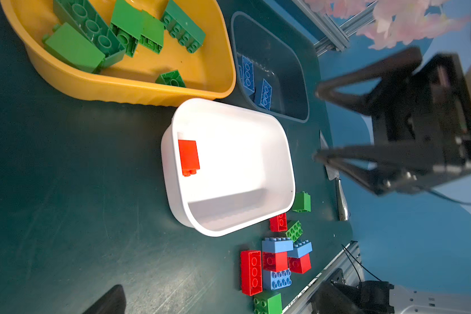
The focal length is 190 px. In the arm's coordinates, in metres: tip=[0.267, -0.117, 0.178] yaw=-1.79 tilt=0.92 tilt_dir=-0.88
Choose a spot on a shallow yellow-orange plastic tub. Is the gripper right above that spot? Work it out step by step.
Shallow yellow-orange plastic tub: pixel (125, 83)
Going straight down, the gripper lands at: (126, 254)
Gap right in the picture ≈ -0.032 m
Gap up in the picture ≈ 0.155 m
Picture right, in the arm's axes = (cos(yaw), sin(yaw)) = (cos(-1.79), sin(-1.79)) = (-0.217, -0.976)
Picture up, in the arm's axes = (-sin(yaw), cos(yaw)) = (0.976, -0.217)
Move = gap right · picture right + gap up · picture up = -0.032 · (-0.217, -0.976) + 0.155 · (0.976, -0.217) = (0.158, -0.002) m
New position = tip + move = (0.267, -0.117) + (0.158, -0.002) = (0.425, -0.119) m
Distance to move = √(0.158² + (-0.002)²) = 0.158 m
Lined up (within 0.02 m)? 0.158 ≥ 0.02, so no
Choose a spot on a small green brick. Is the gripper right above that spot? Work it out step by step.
Small green brick: pixel (171, 78)
Going straight down, the gripper lands at: (126, 254)
Gap right in the picture ≈ 0.033 m
Gap up in the picture ≈ 0.221 m
Picture right, in the arm's axes = (cos(yaw), sin(yaw)) = (cos(-1.79), sin(-1.79)) = (-0.217, -0.976)
Picture up, in the arm's axes = (-sin(yaw), cos(yaw)) = (0.976, -0.217)
Move = gap right · picture right + gap up · picture up = 0.033 · (-0.217, -0.976) + 0.221 · (0.976, -0.217) = (0.209, -0.080) m
New position = tip + move = (0.267, -0.117) + (0.209, -0.080) = (0.476, -0.197) m
Distance to move = √(0.209² + (-0.080)²) = 0.224 m
Lined up (within 0.02 m)? 0.224 ≥ 0.02, so no
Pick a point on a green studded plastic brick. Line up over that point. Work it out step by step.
Green studded plastic brick: pixel (65, 44)
Going straight down, the gripper lands at: (126, 254)
Gap right in the picture ≈ -0.082 m
Gap up in the picture ≈ 0.187 m
Picture right, in the arm's axes = (cos(yaw), sin(yaw)) = (cos(-1.79), sin(-1.79)) = (-0.217, -0.976)
Picture up, in the arm's axes = (-sin(yaw), cos(yaw)) = (0.976, -0.217)
Move = gap right · picture right + gap up · picture up = -0.082 · (-0.217, -0.976) + 0.187 · (0.976, -0.217) = (0.200, 0.039) m
New position = tip + move = (0.267, -0.117) + (0.200, 0.039) = (0.467, -0.078) m
Distance to move = √(0.200² + 0.039²) = 0.204 m
Lined up already (within 0.02 m)? 0.204 ≥ 0.02, so no
